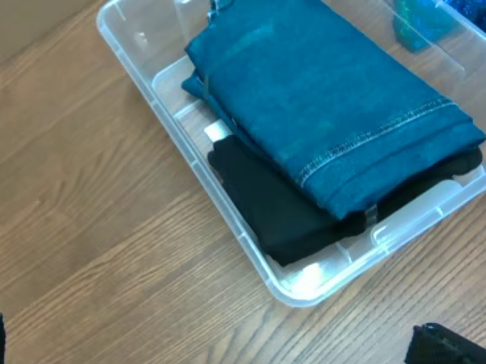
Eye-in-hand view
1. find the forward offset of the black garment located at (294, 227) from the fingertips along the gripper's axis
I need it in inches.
10.9
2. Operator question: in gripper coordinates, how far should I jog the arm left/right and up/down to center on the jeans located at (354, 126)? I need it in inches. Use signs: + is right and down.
[5.3, 2.1]
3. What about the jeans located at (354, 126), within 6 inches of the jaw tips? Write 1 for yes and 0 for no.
0
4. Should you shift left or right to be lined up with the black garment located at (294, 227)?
right
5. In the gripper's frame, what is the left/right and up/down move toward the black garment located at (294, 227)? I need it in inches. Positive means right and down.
[3.2, 5.5]
